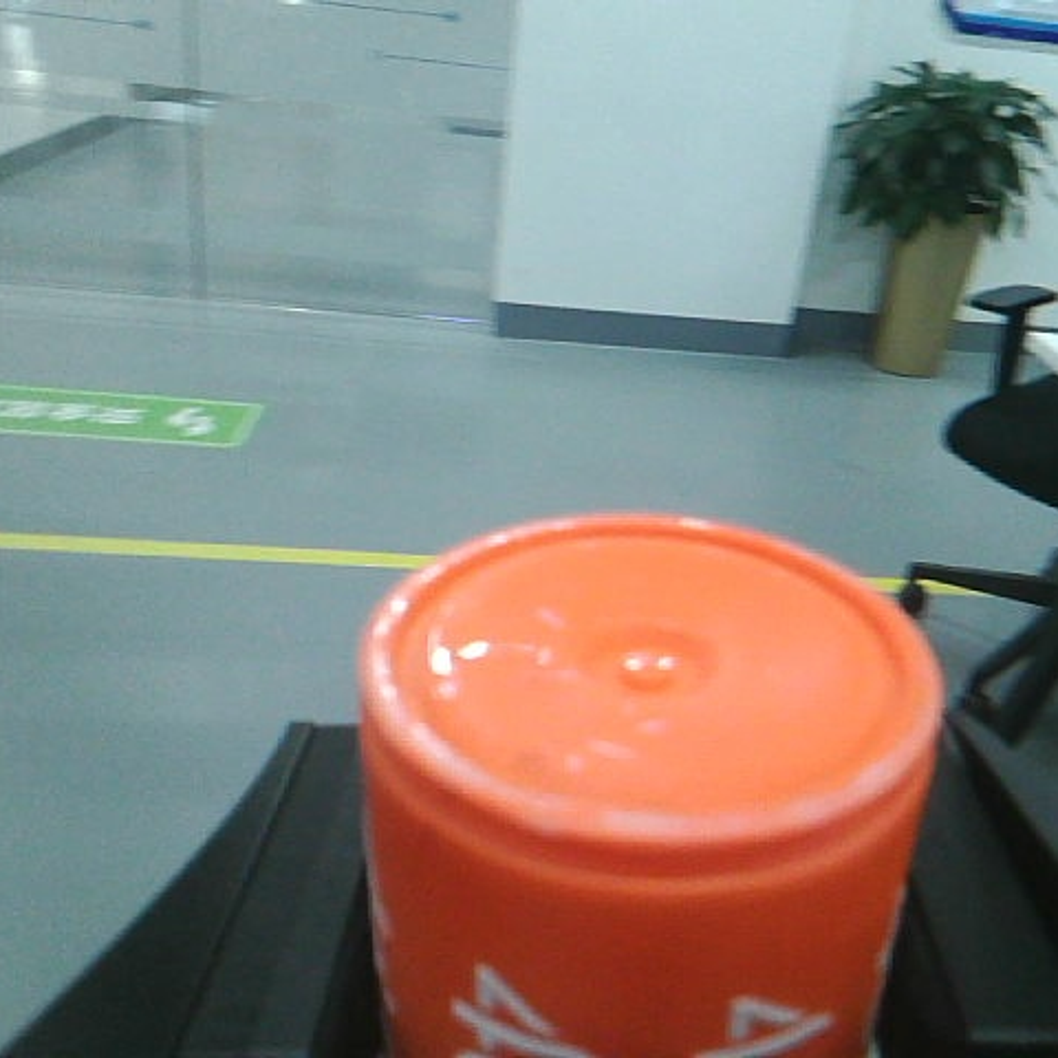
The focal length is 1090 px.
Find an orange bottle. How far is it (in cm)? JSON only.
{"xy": [653, 770], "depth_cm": 7.6}
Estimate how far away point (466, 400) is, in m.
3.01
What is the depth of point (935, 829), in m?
0.11
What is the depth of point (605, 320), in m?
3.61
